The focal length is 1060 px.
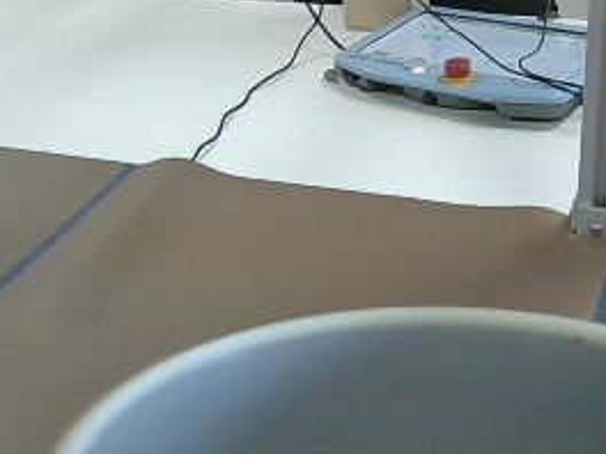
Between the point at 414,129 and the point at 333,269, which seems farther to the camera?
the point at 414,129

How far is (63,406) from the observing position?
2.047 feet

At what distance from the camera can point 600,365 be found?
19.0 cm

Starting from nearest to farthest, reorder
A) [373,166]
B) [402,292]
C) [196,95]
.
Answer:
[402,292]
[373,166]
[196,95]

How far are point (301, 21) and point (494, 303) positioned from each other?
2.826 feet

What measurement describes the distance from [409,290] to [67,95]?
72.7 cm

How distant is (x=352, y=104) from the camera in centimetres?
120.0

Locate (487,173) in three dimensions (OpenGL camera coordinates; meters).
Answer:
(0.181, 0.053, -1.034)

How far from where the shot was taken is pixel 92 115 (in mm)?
1233

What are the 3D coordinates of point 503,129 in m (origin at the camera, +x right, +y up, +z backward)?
(0.212, 0.103, -1.116)

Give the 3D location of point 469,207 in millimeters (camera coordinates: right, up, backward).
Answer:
(122, 14, -774)

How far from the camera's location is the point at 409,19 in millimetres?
1339

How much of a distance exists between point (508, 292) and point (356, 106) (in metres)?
0.553

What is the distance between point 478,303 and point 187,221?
9.38 inches

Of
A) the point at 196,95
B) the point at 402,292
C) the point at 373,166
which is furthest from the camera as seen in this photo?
the point at 196,95

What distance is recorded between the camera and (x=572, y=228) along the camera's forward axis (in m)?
0.727

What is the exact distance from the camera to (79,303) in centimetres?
71.5

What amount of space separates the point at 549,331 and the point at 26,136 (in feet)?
3.518

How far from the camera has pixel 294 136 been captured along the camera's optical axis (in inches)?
44.93

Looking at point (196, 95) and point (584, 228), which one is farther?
point (196, 95)

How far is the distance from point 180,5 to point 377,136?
55.7cm

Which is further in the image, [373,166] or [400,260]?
[373,166]

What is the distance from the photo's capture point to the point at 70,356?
2.182 ft
